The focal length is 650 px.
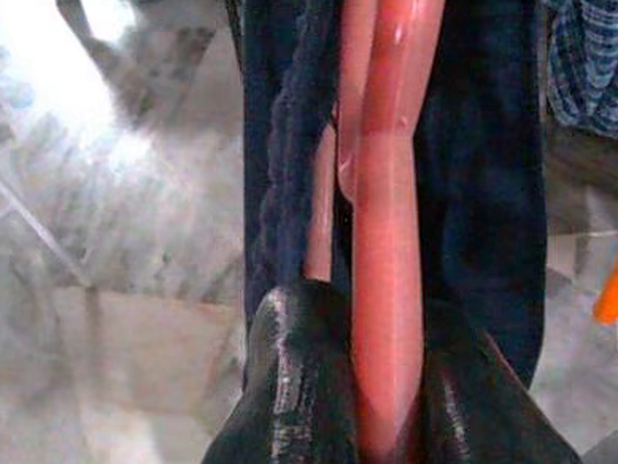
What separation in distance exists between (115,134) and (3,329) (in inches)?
20.10

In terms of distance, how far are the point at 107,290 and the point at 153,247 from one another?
0.374 ft

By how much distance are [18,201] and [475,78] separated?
104.7 centimetres

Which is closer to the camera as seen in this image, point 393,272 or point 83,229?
point 393,272

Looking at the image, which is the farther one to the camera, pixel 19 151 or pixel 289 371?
pixel 19 151

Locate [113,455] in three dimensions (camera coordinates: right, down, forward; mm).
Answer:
(-276, 315, 888)

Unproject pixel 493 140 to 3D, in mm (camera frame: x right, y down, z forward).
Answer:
(36, -17, 125)

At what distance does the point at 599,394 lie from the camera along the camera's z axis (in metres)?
0.879

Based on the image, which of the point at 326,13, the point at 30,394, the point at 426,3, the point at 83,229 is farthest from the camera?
the point at 83,229

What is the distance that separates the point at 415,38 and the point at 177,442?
2.927 feet

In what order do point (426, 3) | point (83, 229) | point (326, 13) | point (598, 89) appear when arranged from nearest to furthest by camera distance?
point (426, 3)
point (326, 13)
point (598, 89)
point (83, 229)

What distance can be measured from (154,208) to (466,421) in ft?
3.960

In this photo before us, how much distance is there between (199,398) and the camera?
3.072 feet

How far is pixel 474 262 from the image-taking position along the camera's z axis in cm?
13.4

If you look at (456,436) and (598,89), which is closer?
(456,436)

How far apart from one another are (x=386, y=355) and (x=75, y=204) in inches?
50.37

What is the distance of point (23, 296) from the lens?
110.1 centimetres

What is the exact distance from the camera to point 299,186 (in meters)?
0.116

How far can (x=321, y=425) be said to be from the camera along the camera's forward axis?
5.9cm

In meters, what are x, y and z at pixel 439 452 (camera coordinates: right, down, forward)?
(0.013, 0.021, 0.060)

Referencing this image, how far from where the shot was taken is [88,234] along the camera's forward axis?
1.198 meters

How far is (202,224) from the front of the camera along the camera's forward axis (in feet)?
3.883

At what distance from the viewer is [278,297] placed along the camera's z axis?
0.078 meters
